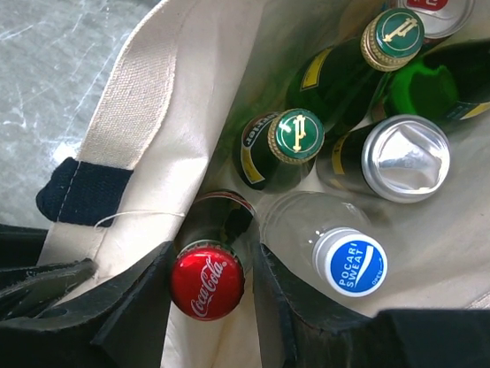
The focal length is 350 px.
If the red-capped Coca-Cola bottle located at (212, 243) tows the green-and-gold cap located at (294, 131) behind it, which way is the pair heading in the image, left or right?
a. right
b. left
b

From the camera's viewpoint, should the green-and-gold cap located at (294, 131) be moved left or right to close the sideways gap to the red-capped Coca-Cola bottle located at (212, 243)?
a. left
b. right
a

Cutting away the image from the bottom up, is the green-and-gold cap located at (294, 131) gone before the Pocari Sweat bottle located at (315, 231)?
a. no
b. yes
a

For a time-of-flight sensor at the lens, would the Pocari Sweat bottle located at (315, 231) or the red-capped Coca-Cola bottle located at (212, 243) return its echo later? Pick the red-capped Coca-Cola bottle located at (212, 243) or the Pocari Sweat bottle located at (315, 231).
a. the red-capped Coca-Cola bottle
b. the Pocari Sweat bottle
b

